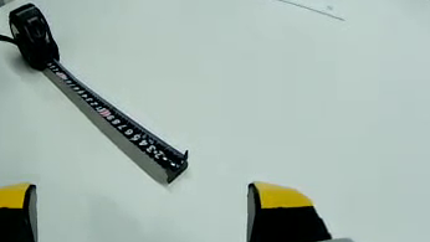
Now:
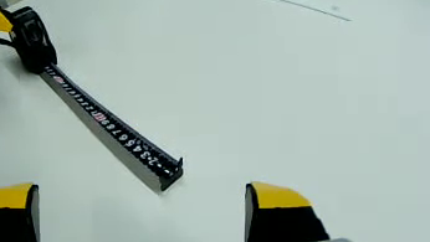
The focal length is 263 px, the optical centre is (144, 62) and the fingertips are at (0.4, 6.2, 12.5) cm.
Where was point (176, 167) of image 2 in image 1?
[181, 160]
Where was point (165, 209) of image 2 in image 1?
[169, 203]
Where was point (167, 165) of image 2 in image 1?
[172, 158]
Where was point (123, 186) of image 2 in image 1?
[127, 180]
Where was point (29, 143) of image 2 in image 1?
[33, 138]
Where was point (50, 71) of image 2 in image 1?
[53, 67]
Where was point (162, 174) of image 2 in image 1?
[168, 167]
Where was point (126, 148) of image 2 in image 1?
[132, 142]
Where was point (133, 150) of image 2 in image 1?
[139, 144]
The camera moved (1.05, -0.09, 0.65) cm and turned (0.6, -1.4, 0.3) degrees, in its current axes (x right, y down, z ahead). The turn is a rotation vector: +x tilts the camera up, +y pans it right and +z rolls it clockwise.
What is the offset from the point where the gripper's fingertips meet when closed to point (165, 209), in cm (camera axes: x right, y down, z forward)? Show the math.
Match in image 1: (169, 203)
Lens distortion: too large to triangulate
Estimated depth ~ 17.9 cm
Right of the camera ~ 1.6 cm
Down from the camera ~ 11.2 cm
Offset = (right, down, depth) - fingertips = (1.6, 11.2, 17.9) - (0.4, 6.2, 12.5) = (1.2, 5.0, 5.4) cm
Would the fingertips close on that exact spot? no
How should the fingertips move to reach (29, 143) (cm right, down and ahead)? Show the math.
Match in image 1: (33, 138)
Lens distortion: too large to triangulate
Estimated depth ~ 24.9 cm
Right of the camera ~ -12.1 cm
Down from the camera ~ 8.5 cm
Offset = (right, down, depth) - fingertips = (-12.1, 8.5, 24.9) - (0.4, 6.2, 12.5) = (-12.5, 2.3, 12.4) cm
Would the fingertips close on that exact spot? no
